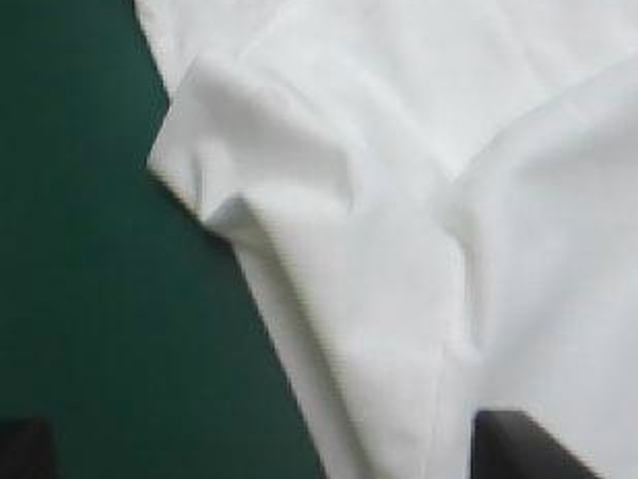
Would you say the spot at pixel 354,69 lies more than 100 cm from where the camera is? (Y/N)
N
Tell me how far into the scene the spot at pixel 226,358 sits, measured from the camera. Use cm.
36.7 cm
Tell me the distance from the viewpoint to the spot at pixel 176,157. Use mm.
381 mm
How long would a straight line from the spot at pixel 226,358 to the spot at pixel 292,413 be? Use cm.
3.1 cm
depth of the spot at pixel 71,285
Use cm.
37.7 cm
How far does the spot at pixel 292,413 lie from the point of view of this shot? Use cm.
36.1 cm
